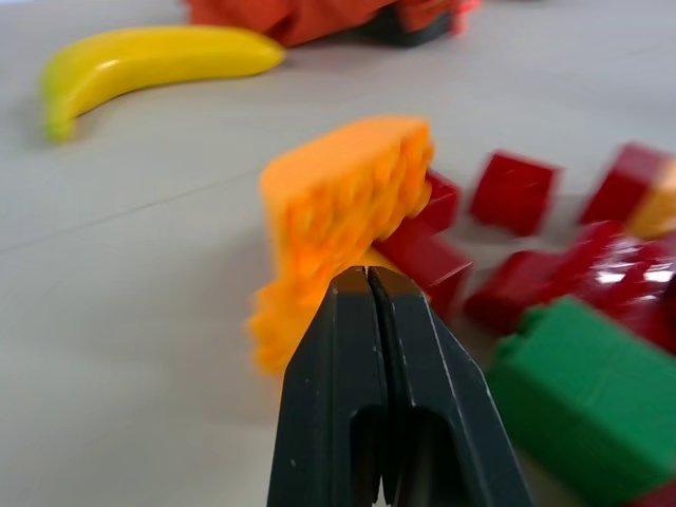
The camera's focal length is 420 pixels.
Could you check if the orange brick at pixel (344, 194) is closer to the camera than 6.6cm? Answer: no
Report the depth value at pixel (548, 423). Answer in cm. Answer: 10.1cm
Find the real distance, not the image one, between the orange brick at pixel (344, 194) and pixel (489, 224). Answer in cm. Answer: 9.2cm
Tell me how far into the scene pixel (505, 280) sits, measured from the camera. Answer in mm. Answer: 145mm
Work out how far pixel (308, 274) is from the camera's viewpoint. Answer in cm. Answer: 11.5cm
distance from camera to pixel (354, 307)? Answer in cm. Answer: 7.2cm
